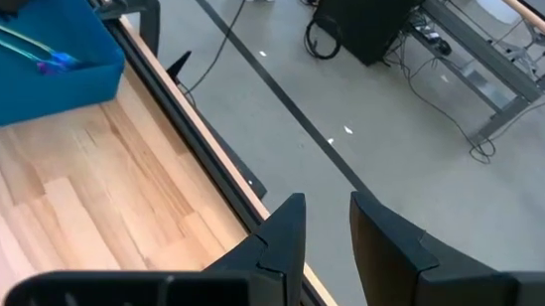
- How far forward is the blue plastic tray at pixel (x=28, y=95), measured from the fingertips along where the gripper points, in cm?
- 23.9 centimeters
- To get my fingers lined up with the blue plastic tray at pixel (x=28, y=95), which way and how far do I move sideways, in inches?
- Left: 11.7 inches
